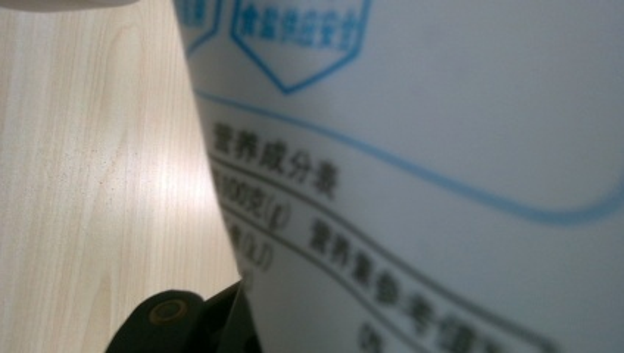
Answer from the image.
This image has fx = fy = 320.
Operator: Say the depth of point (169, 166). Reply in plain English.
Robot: Looks like 8.7 in.
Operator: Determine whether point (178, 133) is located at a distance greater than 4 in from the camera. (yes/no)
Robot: Yes.
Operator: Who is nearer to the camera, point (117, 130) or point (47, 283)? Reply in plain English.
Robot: Point (47, 283), I think.
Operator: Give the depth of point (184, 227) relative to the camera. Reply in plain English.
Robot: Approximately 9.3 in.
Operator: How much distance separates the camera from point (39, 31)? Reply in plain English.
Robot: About 5.1 in from the camera.
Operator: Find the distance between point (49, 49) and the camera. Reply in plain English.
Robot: Somewhere near 5.2 in.
